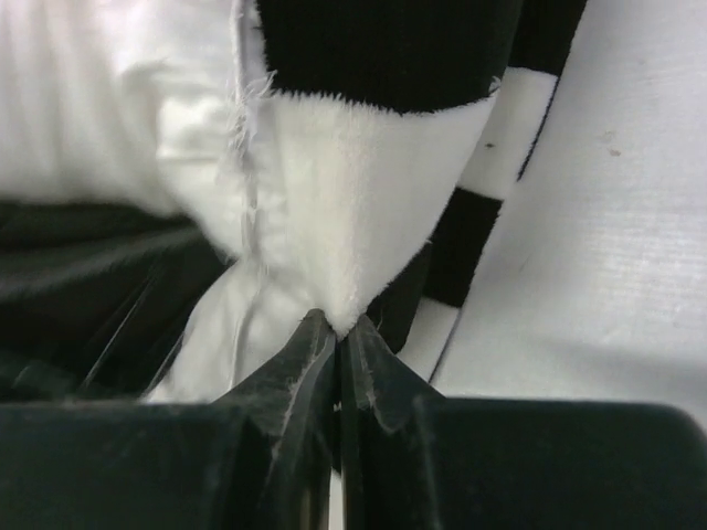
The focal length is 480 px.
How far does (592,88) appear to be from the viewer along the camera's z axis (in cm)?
19.7

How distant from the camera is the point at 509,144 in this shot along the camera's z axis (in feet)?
0.672

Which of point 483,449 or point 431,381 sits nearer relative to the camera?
point 483,449

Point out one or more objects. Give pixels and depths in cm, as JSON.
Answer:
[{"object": "pillowcase", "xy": [346, 211], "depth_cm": 13.6}]

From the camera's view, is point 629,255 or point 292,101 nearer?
point 292,101

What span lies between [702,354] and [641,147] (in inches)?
3.19

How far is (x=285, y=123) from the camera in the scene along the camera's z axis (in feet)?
0.483

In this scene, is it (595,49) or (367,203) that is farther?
(595,49)

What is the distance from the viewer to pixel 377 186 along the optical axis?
13.8 centimetres

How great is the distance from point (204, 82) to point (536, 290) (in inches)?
6.46

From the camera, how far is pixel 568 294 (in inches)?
7.85

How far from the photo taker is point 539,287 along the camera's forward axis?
0.207 metres

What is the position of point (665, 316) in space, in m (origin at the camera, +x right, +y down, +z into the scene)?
(0.118, 0.019, 0.180)

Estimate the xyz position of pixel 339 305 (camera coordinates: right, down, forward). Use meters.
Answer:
(-0.004, 0.011, 0.132)

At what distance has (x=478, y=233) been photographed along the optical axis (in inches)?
8.54

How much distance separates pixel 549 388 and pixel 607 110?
0.384 ft

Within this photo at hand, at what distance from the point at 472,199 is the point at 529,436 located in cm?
18.9

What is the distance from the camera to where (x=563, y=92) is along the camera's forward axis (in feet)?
0.670
